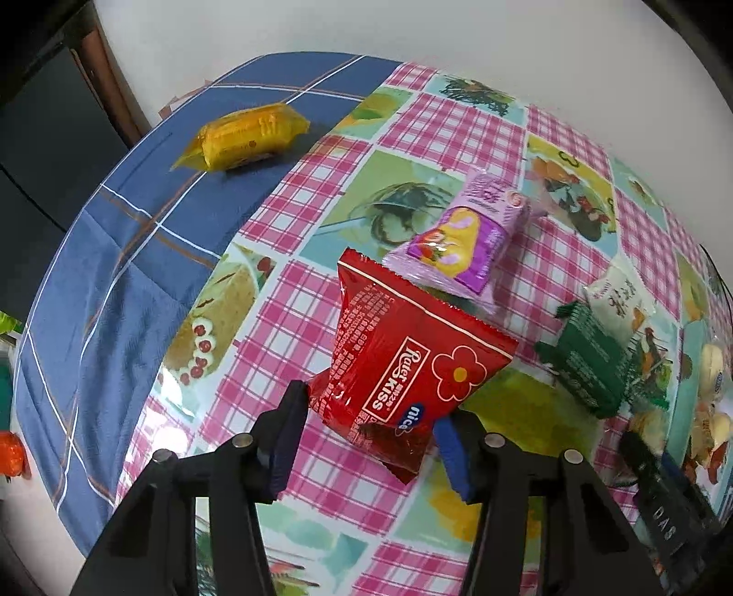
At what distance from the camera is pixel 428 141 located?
20.7 centimetres

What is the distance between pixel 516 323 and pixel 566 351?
0.127 ft

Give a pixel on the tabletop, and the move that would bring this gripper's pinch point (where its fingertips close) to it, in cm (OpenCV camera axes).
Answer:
(298, 321), offset (-3.8, -3.1, 2.8)

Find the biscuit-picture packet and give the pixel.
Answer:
[616,303]

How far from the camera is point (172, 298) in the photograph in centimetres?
16.3

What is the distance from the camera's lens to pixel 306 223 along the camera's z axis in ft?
0.59

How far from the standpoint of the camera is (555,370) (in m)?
0.14

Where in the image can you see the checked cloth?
(115, 275)

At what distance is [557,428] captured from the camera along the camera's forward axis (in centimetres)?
13.6

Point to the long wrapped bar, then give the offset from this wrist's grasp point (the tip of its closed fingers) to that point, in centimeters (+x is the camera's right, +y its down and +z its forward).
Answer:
(243, 135), offset (-9.3, -17.1, 3.7)

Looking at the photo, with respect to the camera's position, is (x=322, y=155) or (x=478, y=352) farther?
(x=322, y=155)

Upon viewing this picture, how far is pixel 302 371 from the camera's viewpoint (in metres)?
0.15

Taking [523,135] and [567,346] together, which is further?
[523,135]

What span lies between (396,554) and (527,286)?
0.18 m

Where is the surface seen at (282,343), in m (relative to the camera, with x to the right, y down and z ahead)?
(-0.047, 0.016, 0.154)

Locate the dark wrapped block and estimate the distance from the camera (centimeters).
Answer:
[587, 362], 12.4 centimeters

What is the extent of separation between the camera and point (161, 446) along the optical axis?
0.428 feet

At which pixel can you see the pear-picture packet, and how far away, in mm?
[463, 243], 134 mm

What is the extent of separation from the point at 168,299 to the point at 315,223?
11.7cm

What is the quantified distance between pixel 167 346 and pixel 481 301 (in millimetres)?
193

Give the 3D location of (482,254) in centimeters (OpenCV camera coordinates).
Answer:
(5.9, -3.1, 13.1)

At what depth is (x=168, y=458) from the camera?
6.1 cm

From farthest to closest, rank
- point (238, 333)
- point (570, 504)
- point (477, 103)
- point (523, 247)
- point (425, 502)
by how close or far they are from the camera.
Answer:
1. point (477, 103)
2. point (523, 247)
3. point (238, 333)
4. point (425, 502)
5. point (570, 504)
